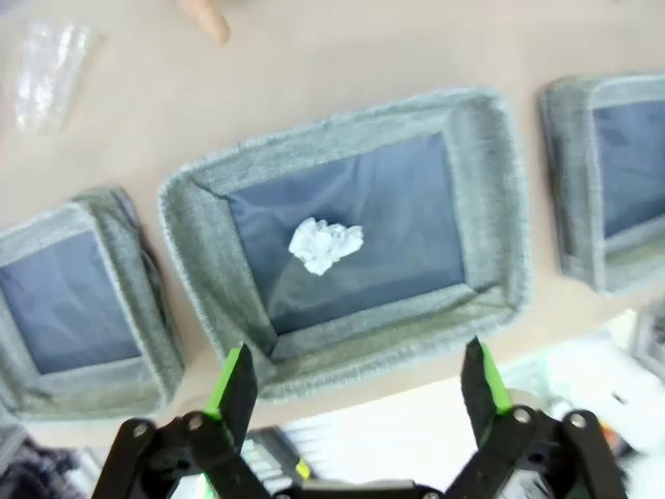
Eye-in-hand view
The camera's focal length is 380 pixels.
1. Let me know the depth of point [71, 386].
About 387 mm from the camera.
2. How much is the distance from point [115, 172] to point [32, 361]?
Best guess: 303 mm.
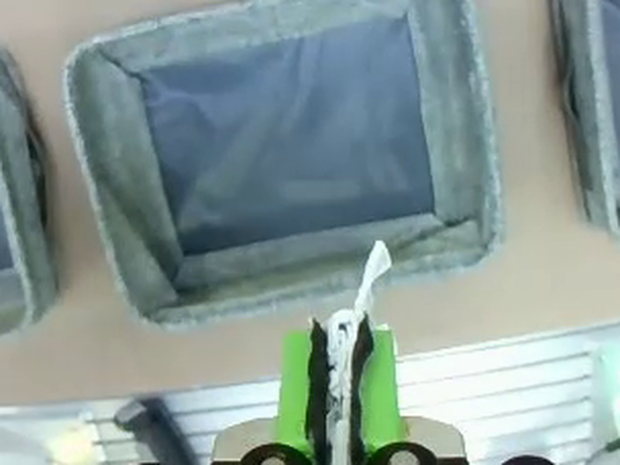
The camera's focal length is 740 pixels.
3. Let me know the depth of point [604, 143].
About 496 mm from the camera.
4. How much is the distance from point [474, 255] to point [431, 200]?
Best guess: 70 mm.
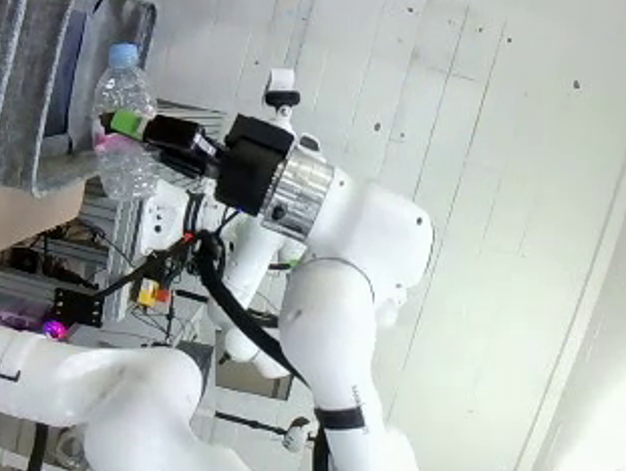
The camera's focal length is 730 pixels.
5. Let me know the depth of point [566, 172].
About 3637 mm from the camera.
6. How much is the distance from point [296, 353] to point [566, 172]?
Best guess: 3266 mm.
